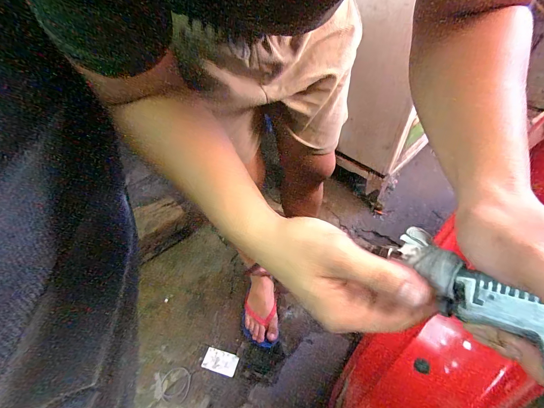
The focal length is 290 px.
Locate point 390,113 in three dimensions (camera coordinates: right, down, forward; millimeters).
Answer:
(420, -320, 1023)

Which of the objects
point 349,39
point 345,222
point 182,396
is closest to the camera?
point 349,39

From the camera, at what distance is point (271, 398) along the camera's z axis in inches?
32.67

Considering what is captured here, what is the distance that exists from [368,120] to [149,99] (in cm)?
87.1

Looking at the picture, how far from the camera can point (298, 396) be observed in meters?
0.836

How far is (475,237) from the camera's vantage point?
0.174m

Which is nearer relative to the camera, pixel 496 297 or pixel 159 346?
pixel 496 297

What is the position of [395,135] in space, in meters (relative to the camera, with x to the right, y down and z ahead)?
(0.451, -0.251, 1.050)

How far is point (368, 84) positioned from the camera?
100.3cm

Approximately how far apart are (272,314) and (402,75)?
0.890 m

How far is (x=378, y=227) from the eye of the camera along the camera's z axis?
4.161 ft

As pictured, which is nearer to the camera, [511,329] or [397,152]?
[511,329]

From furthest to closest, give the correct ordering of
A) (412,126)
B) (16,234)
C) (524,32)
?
(412,126)
(16,234)
(524,32)

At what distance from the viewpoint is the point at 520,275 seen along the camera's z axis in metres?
0.146

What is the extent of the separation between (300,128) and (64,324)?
19.88 inches

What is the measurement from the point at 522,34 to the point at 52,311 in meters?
0.531

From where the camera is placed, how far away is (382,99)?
1012 mm

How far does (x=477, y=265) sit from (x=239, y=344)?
2.842 ft

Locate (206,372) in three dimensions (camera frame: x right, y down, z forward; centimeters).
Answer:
(-19.5, 50.1, 85.3)

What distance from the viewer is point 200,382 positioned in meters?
0.835

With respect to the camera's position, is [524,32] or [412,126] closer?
[524,32]

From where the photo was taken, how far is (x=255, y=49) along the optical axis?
1.612 feet

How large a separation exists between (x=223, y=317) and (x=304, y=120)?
0.705 m
